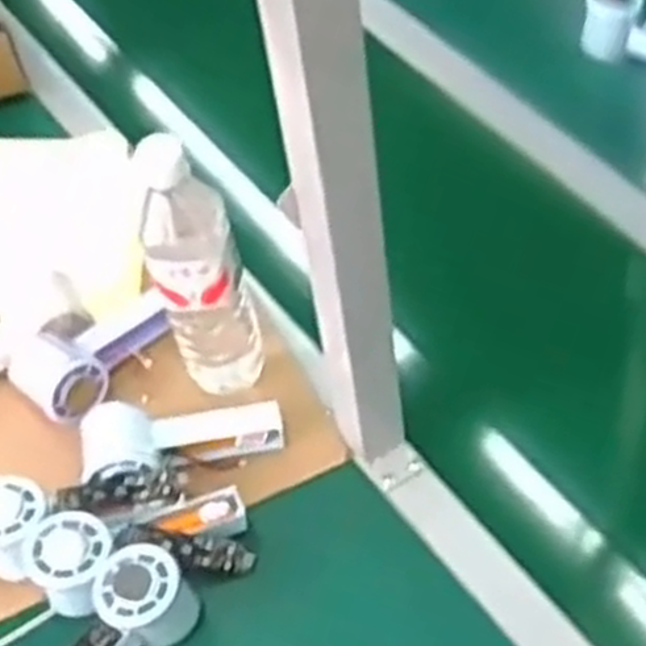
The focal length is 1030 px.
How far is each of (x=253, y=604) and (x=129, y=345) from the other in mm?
254

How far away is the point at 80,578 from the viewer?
2.289 feet

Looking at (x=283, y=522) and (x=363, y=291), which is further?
(x=283, y=522)

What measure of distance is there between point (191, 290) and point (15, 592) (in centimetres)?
25.5

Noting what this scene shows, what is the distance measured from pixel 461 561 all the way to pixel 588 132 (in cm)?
53.5

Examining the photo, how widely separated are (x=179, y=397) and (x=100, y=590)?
21.3cm

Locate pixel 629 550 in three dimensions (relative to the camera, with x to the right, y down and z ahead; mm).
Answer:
(356, 263, 1147)

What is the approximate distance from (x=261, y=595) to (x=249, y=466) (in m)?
0.111

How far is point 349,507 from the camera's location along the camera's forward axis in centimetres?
75.7

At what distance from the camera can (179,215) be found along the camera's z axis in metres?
0.752

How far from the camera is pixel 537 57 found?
1.127 metres

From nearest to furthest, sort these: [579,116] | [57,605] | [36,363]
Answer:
[57,605] → [36,363] → [579,116]

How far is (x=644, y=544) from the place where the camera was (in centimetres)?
112.2

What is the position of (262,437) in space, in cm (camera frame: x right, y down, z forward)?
(-4.6, 9.0, 80.6)

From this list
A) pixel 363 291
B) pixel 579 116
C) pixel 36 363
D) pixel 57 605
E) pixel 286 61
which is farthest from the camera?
pixel 579 116

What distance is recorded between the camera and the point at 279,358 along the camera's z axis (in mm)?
881

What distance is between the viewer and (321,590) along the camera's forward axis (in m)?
0.726

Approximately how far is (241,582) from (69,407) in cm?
20.5

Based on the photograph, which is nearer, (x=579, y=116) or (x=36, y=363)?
(x=36, y=363)

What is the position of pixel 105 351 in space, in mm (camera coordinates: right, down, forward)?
(-174, 27, 864)

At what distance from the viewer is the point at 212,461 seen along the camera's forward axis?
79.9 cm

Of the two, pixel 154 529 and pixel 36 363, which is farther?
pixel 36 363

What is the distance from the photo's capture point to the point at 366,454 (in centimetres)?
78.0
